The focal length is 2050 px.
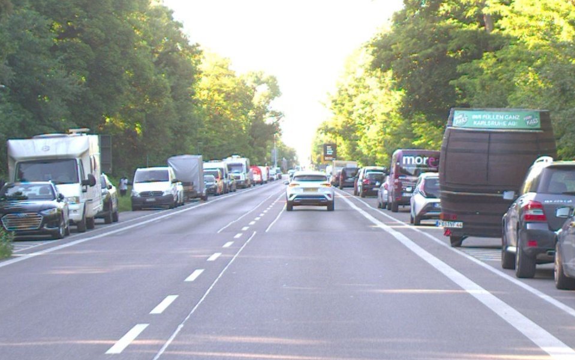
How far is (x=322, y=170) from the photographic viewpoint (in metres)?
77.3

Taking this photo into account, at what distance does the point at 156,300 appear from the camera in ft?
76.5

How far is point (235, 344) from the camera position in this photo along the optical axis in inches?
697

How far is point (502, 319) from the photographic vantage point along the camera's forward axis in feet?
66.8

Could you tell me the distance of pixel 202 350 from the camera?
1697cm

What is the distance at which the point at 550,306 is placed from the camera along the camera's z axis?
2254 centimetres
